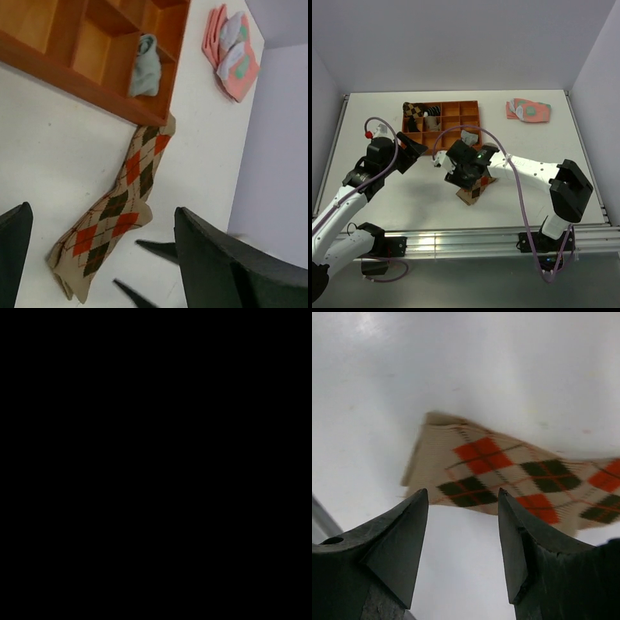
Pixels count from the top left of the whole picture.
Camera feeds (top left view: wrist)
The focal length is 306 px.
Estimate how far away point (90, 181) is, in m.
0.387
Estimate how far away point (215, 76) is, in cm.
61.0
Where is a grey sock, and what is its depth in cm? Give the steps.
Location: (146, 65)
Opposite edges: (142, 95), (154, 36)
Span in pixels = sqrt((154 - 142)^2 + (95 - 36)^2) = 60 px
Physical span ≈ 7.1 cm
Depth = focal length * physical span / span in pixels = 306 * 7.1 / 60 = 36.2 cm
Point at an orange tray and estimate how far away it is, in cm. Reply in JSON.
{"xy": [7, 52], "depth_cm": 25.5}
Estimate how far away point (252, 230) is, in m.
0.776
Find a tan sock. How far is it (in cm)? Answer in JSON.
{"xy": [115, 213], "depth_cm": 40.9}
